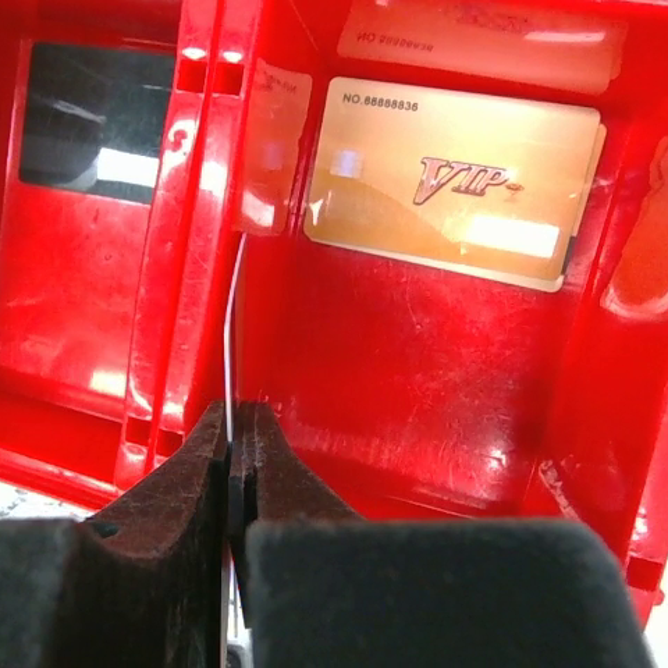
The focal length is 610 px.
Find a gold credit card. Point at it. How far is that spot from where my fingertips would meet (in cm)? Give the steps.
Where the fingertips would meet: at (239, 412), depth ~ 14.9 cm
Gold credit card: at (452, 173), depth ~ 19.5 cm
Ahead = object depth - fingertip depth = 19.5 - 14.9 = 4.6 cm
Right of the fingertips ~ 6.7 cm
Down from the fingertips ~ -7.2 cm
Total distance = sqrt(ahead**2 + right**2 + down**2) = sqrt(4.6**2 + 6.7**2 + (-7.2)**2) = 10.9 cm
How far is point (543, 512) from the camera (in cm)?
18.9
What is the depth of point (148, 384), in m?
0.167
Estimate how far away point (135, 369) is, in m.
0.168
